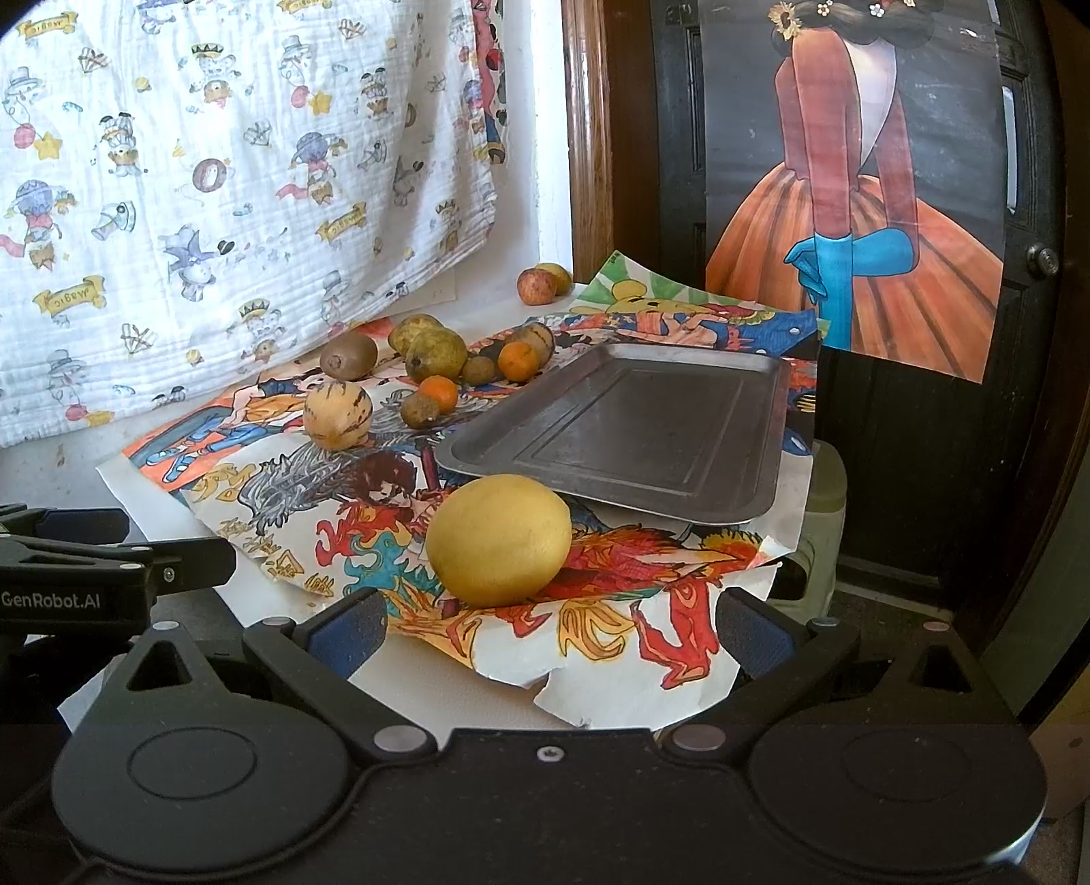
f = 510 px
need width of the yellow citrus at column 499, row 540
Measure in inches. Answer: About 2.2 inches
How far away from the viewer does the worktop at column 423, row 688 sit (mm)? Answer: About 177 millimeters
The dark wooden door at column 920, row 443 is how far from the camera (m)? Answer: About 0.824 meters
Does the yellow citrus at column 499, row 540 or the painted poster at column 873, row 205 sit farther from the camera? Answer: The painted poster
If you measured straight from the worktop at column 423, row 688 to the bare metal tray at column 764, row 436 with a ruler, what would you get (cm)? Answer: About 25.6 centimeters
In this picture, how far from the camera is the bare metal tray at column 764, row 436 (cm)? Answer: About 31.5 centimeters
